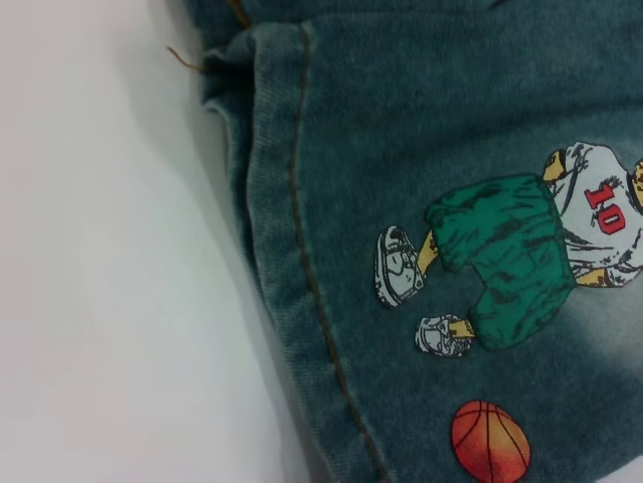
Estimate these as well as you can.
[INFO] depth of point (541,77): 222 mm
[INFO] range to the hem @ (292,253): 171 mm
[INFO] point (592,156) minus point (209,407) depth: 85 mm
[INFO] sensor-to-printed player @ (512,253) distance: 219 mm
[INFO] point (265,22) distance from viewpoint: 157 mm
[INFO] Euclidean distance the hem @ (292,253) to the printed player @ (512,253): 90 mm
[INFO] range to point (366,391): 180 mm
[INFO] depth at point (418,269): 197 mm
